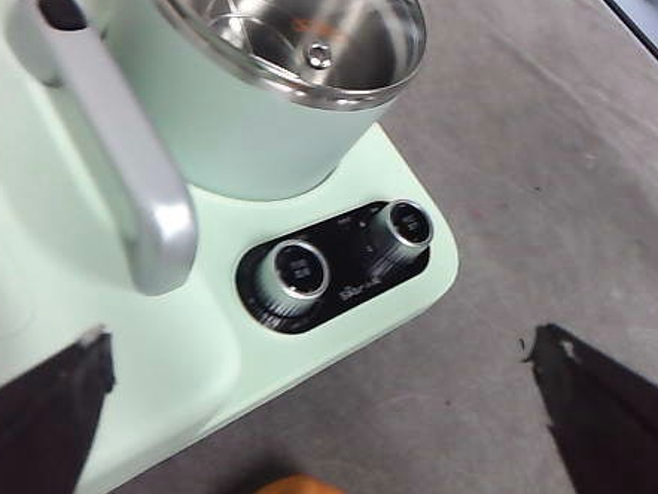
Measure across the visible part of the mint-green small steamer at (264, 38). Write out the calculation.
Physical size: about 14.8 cm
Edges: (117, 0), (411, 77)
Apparent size = sqrt((411 - 117)^2 + (77 - 0)^2) = 304 px
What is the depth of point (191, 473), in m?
0.327
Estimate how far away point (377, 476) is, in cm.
36.9
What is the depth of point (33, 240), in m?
0.262
